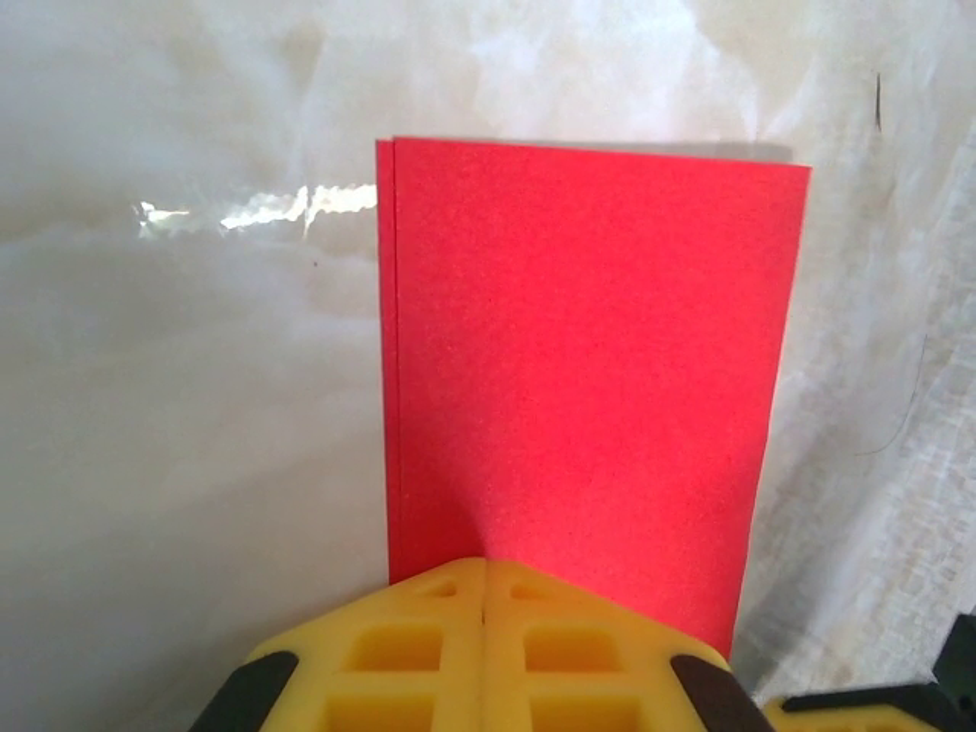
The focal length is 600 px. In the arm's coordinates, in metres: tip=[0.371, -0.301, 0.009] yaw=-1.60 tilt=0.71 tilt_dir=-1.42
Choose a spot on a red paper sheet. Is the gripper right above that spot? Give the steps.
Red paper sheet: pixel (584, 304)
Going straight down, the gripper lands at: (479, 586)
Error right in the picture ≈ 0.019 m
Error up in the picture ≈ 0.043 m
Picture right, in the arm's axes = (cos(yaw), sin(yaw)) = (cos(-1.60), sin(-1.60)) = (-0.029, -1.000)
Picture up, in the arm's axes = (-sin(yaw), cos(yaw)) = (1.000, -0.029)
Move = error right · picture right + error up · picture up = 0.019 · (-0.029, -1.000) + 0.043 · (1.000, -0.029) = (0.042, -0.020) m
Target = tip + move = (0.371, -0.301) + (0.042, -0.020) = (0.413, -0.321) m
Distance to move = √(0.042² + (-0.020)²) = 0.047 m
Lined up (within 0.02 m)? 0.047 ≥ 0.02, so no
